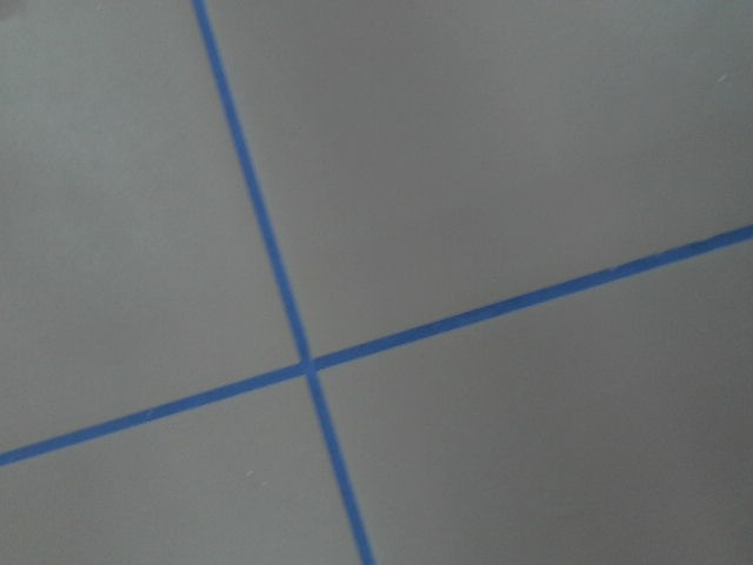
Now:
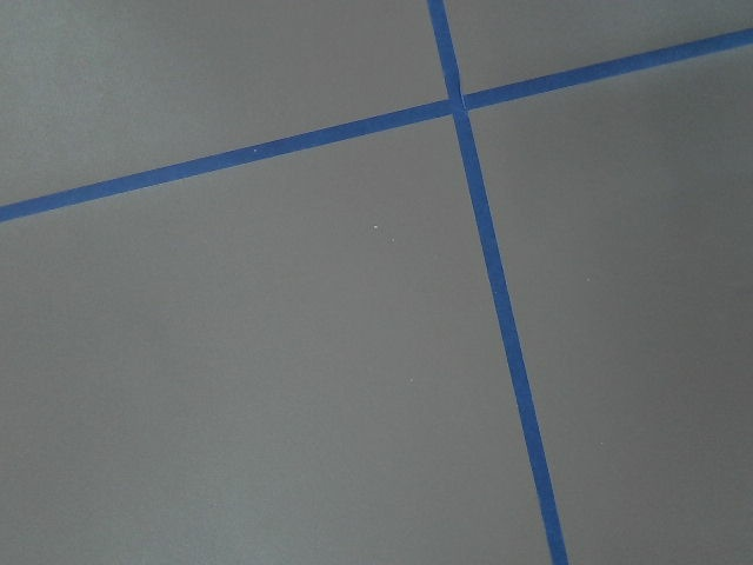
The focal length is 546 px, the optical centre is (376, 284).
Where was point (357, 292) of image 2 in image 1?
[237, 530]
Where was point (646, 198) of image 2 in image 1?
[471, 438]
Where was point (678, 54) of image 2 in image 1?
[486, 313]
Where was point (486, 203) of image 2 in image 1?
[338, 448]
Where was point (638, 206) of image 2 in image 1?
[465, 445]
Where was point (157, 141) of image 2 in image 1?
[74, 409]
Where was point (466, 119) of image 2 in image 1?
[316, 378]
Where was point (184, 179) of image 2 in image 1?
[96, 439]
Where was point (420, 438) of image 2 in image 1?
out of view
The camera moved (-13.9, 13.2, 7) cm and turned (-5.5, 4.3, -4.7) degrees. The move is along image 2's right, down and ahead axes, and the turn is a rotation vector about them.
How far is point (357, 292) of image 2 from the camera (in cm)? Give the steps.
In image 1: (237, 530)
Lens distortion: small
Without the rotation = (237, 530) rotated by (5.5, -4.3, 4.7) degrees = (181, 461)
Parallax in x = 181 - 357 = -176 px
Pixels from centre = 181 - 376 = -195 px
Depth = (focal length * move right - pixels from centre * move ahead) / parallax = (546 * (-13.9) - (-195) * 7) / (-176) = (-7589.4 - (-1365)) / (-176) = -6224.4 / (-176) = 35.4 cm
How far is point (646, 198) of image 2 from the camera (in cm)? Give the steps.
In image 1: (471, 438)
Lens distortion: small
Without the rotation = (471, 438) rotated by (5.5, -4.3, 4.7) degrees = (417, 387)
Parallax in x = 417 - 646 = -229 px
Pixels from centre = 417 - 376 = 41 px
Depth = (focal length * move right - pixels from centre * move ahead) / parallax = (546 * (-13.9) - 41 * 7) / (-229) = (-7589.4 - 287) / (-229) = -7876.4 / (-229) = 34.4 cm
